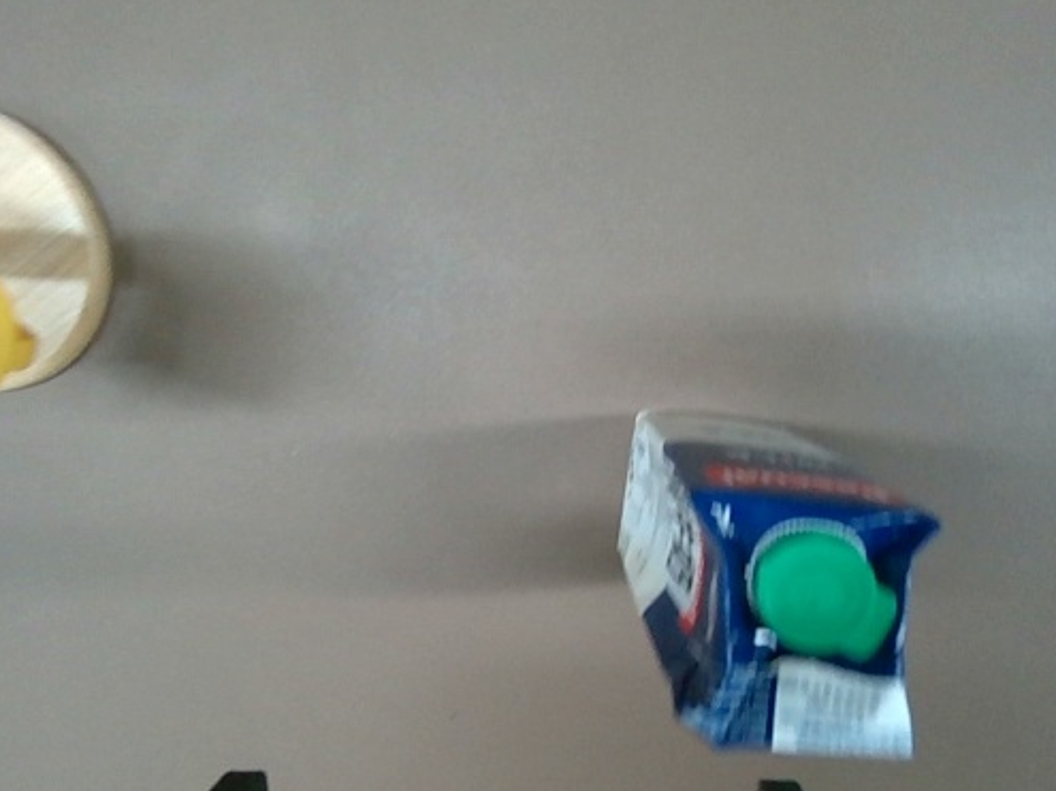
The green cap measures 1.5 in across.
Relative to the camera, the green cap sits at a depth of 8.7 in.
